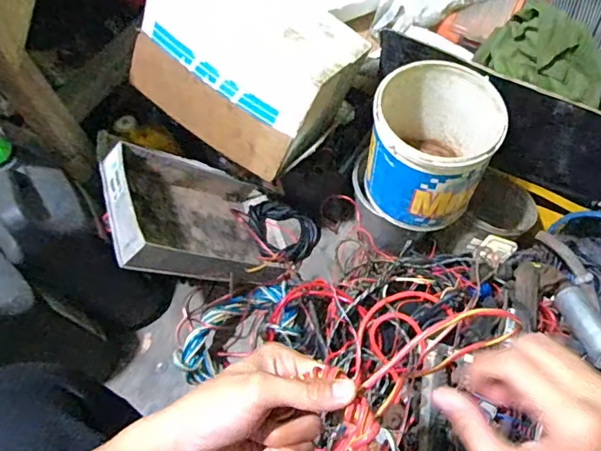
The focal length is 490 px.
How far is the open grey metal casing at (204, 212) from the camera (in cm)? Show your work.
Edge pixels: (112, 242), (287, 269)
Real size ≈ 31.2 cm
Size in the image = √((287 − 112)² + (269 − 242)²) = 177 px
Distance from the camera = focal length × real size / size in the image = 490 × 31.2 / 177 = 86.4 cm
